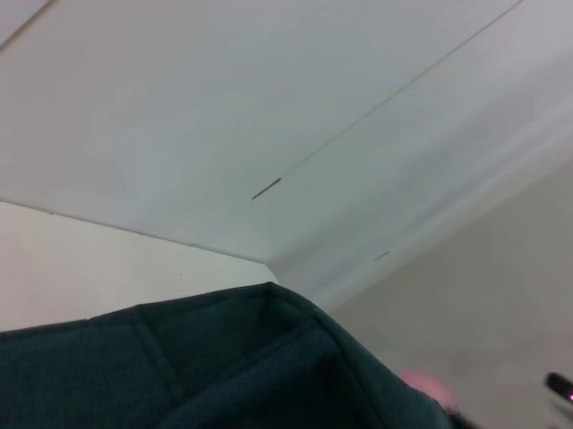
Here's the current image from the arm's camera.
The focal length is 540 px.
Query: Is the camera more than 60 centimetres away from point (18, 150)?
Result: no
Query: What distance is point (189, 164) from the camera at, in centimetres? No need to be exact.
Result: Its depth is about 51 centimetres.
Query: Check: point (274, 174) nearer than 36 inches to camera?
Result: yes
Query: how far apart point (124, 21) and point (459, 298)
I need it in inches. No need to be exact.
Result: Straight line: 50 inches.
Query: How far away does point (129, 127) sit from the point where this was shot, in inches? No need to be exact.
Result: Maybe 17 inches.
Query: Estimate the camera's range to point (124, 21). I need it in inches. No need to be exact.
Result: It's roughly 13 inches from the lens.
